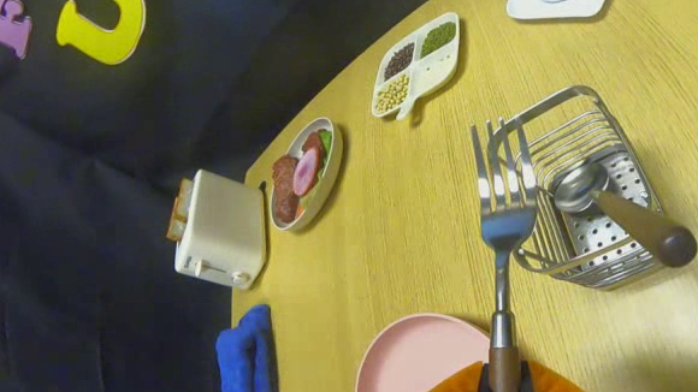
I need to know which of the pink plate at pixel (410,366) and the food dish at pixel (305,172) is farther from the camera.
the food dish
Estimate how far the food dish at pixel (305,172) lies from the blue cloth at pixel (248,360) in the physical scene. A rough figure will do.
34 cm
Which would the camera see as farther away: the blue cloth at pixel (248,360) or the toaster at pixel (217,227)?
the toaster
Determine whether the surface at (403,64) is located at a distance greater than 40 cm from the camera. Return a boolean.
true
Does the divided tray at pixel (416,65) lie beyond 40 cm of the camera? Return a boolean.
true
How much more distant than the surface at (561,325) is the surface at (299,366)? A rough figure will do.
28 cm
